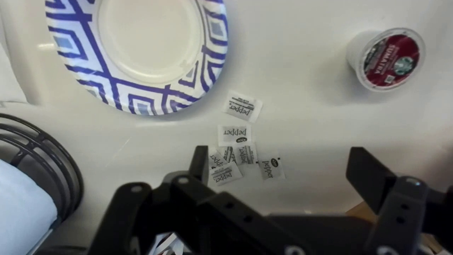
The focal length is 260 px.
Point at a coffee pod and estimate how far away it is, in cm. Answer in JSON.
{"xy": [387, 63], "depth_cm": 20.5}
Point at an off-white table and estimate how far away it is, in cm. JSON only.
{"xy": [304, 120], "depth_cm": 27.9}
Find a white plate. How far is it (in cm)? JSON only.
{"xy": [152, 39], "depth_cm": 24.8}
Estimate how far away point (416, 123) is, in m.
0.27
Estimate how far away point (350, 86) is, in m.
0.26
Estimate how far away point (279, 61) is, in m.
0.25
